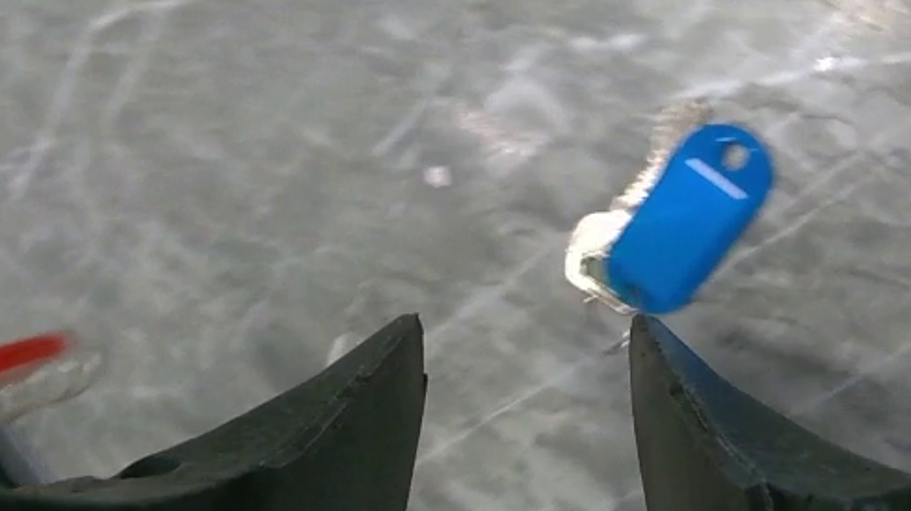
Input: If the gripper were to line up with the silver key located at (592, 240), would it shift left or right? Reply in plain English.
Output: In the photo, the silver key located at (592, 240) is found to the right of the gripper.
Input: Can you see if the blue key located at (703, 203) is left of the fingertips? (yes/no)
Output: No
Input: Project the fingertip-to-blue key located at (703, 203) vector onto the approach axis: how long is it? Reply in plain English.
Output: In the pointing direction, the distance still to close between the jaws and the blue key located at (703, 203) is 2.9 centimetres.
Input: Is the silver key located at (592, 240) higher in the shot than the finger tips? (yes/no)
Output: Yes.
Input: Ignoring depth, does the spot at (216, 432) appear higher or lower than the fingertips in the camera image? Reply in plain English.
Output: In the camera image, the spot at (216, 432) appears lower than the fingertips.
